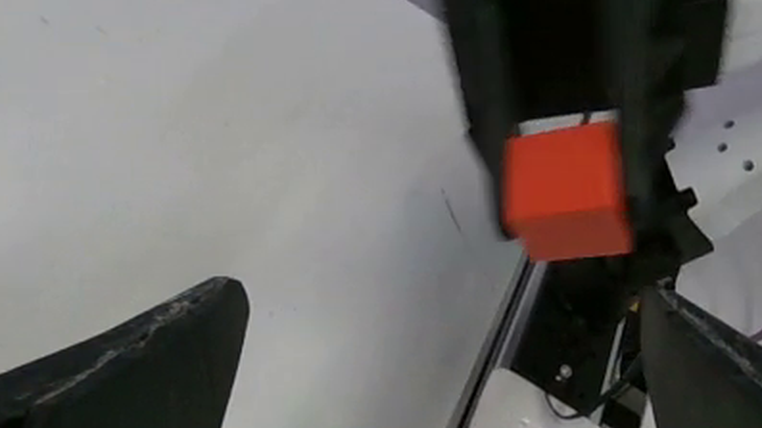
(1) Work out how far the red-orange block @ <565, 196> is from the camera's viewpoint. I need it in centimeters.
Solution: 20.3
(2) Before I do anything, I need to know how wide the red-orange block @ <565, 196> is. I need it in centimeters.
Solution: 3.3
